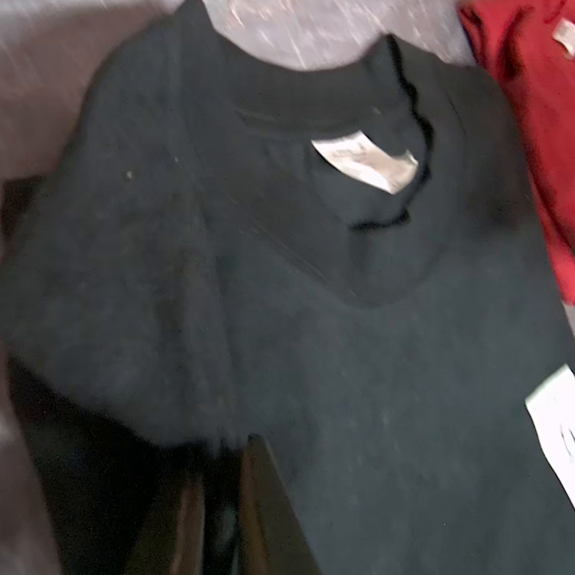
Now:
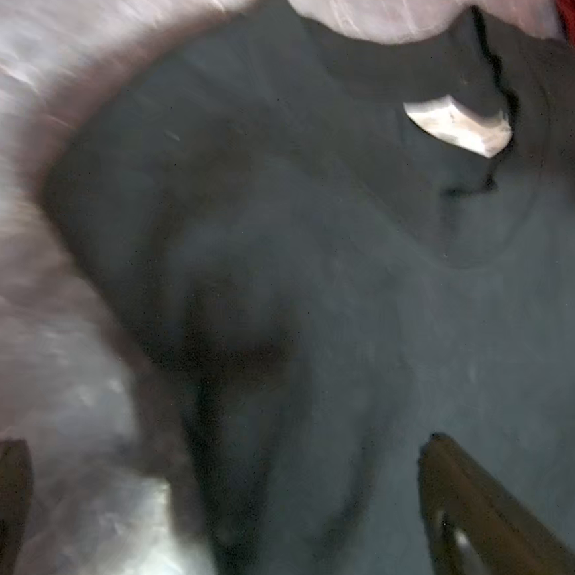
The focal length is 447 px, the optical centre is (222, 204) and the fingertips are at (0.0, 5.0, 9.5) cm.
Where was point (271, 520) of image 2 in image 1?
out of view
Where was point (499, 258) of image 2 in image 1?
[415, 294]
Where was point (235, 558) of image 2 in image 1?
out of view
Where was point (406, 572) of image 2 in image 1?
out of view
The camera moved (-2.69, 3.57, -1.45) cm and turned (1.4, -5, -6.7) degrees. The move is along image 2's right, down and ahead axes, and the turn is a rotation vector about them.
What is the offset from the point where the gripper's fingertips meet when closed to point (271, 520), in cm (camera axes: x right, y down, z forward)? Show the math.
Match in image 1: out of view, so can't triangulate
Depth by eye ≈ 12.2 cm
Right of the camera ≈ 1.3 cm
Down from the camera ≈ 8.1 cm
From the fingertips = (right, down, depth) − fingertips = (1.3, 8.1, 12.2) − (0.0, 5.0, 9.5) = (1.3, 3.1, 2.7) cm
If I closed now, would that point be between the fingertips? no
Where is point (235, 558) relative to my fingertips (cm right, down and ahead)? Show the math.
Match in image 1: out of view, so can't triangulate
Depth by eye ≈ 12.0 cm
Right of the camera ≈ 0.3 cm
Down from the camera ≈ 8.9 cm
From the fingertips = (right, down, depth) − fingertips = (0.3, 8.9, 12.0) − (0.0, 5.0, 9.5) = (0.3, 3.9, 2.5) cm
If I closed now, would that point be between the fingertips? no
